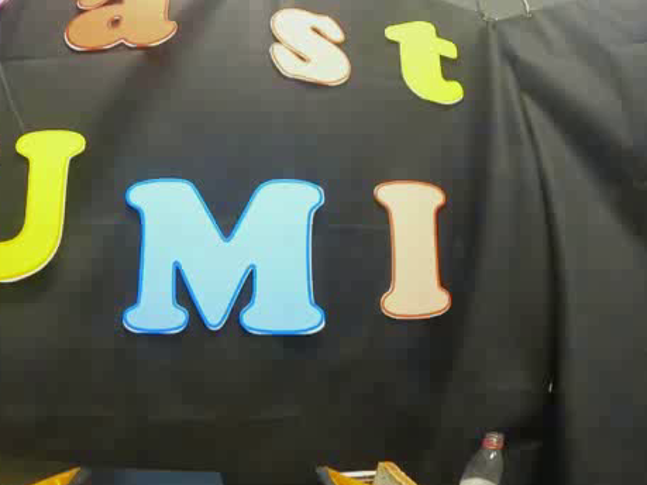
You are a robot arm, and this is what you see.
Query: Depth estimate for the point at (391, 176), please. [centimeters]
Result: That's 88.1 cm.
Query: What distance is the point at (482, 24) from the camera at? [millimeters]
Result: 1062 mm, roughly.
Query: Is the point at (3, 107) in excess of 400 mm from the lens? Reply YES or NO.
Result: YES
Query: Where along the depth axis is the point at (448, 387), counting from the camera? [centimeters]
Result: About 87.3 cm from the camera.
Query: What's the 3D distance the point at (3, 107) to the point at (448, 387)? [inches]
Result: ~41.9 in
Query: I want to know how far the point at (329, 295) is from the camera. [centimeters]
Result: Looks like 80.1 cm.
